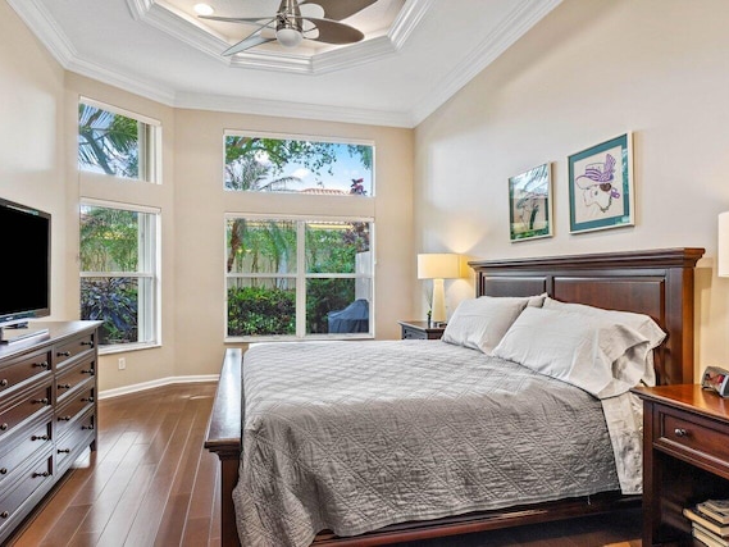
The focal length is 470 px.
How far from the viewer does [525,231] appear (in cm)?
349

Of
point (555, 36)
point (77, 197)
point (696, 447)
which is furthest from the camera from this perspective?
point (77, 197)

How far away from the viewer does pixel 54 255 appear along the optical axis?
3.97 m

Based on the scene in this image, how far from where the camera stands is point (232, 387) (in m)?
2.53

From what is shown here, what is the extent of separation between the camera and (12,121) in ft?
10.6

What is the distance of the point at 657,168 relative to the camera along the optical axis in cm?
239

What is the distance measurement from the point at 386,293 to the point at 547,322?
10.5 ft

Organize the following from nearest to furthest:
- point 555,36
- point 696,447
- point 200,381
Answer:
point 696,447 < point 555,36 < point 200,381

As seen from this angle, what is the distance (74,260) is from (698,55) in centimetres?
481

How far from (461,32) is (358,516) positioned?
3.54 m

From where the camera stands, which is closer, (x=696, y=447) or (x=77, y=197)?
(x=696, y=447)

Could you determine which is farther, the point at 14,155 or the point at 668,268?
the point at 14,155

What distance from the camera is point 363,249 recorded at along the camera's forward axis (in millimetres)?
5703

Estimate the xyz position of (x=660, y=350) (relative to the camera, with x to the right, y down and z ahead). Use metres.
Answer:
(1.45, 0.38, 2.28)

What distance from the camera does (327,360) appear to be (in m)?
2.77

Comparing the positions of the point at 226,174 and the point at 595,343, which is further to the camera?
the point at 226,174

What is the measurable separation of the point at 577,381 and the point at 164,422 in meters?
3.19

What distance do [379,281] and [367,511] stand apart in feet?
13.1

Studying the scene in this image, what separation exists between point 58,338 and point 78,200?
2.34 meters

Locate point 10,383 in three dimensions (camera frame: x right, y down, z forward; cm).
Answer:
(-155, 48, 203)

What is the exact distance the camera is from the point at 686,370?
86.6 inches

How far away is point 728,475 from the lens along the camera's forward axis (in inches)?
61.5

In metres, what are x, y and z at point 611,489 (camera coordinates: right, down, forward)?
(1.09, 0.95, 2.05)
